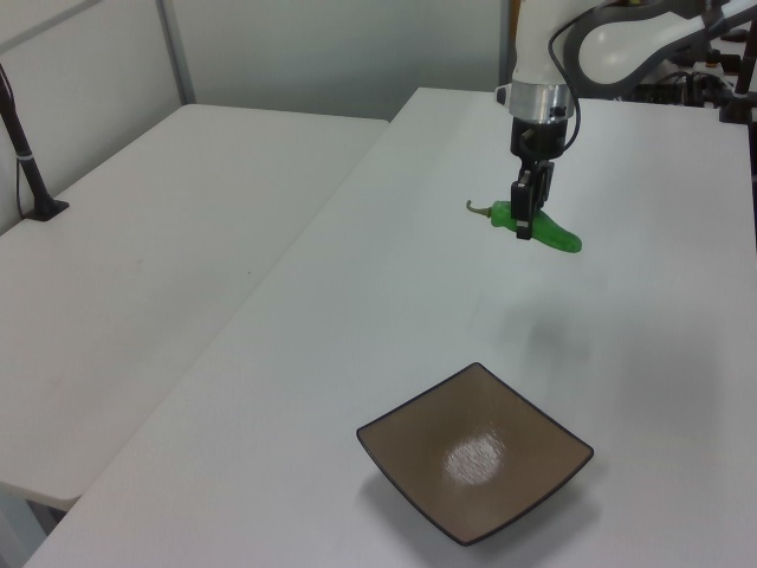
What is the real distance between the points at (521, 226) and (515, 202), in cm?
5.2
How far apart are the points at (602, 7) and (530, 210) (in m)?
0.275
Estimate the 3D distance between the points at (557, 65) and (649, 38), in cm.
14.8
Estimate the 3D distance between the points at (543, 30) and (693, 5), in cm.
18.7
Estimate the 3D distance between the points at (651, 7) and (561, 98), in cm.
17.2
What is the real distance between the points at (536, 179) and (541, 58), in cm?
16.6
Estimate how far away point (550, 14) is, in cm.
90.5
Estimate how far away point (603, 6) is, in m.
0.902
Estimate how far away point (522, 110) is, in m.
0.971
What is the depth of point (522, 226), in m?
1.052
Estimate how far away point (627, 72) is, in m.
0.823
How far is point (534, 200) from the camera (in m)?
1.032
